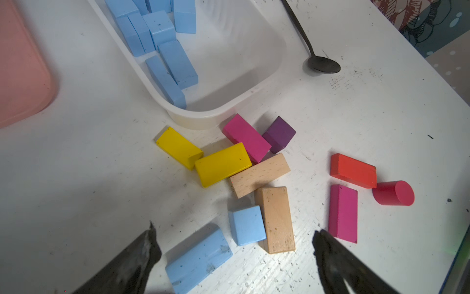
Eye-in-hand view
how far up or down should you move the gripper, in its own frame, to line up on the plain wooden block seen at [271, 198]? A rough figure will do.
4 cm down
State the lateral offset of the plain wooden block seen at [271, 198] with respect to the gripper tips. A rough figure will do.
4 cm right
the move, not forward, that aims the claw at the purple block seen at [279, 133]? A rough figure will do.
6 cm right, 1 cm up
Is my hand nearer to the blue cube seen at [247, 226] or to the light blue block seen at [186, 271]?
The blue cube
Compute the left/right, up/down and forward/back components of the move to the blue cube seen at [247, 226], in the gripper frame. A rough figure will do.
1 cm right, 5 cm down, 5 cm forward
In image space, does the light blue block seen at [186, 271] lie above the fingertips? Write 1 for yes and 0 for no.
0
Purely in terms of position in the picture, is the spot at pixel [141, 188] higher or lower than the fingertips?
Higher
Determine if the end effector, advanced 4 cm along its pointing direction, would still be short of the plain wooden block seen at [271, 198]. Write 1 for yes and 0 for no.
1
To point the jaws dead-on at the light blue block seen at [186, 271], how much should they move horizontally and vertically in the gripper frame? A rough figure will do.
4 cm left, 8 cm down
